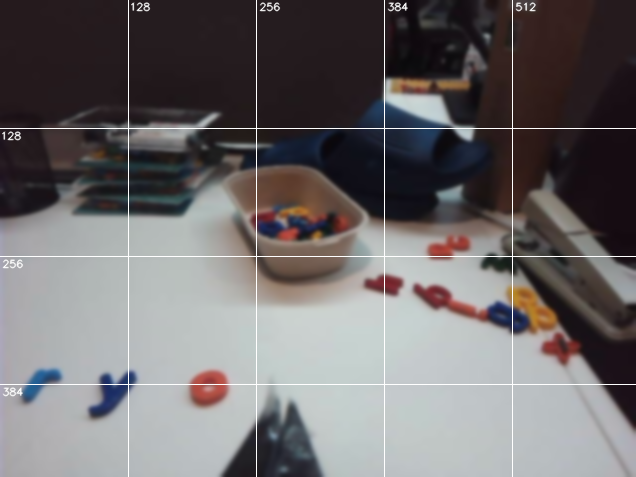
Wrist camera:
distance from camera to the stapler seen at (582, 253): 0.375 metres
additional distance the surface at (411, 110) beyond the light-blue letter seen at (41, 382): 0.708 metres
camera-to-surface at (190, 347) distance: 0.339 metres
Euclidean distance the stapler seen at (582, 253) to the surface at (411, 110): 0.700 metres
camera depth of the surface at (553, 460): 0.260 metres
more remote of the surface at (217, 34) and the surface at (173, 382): the surface at (217, 34)
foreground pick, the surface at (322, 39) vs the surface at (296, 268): the surface at (296, 268)
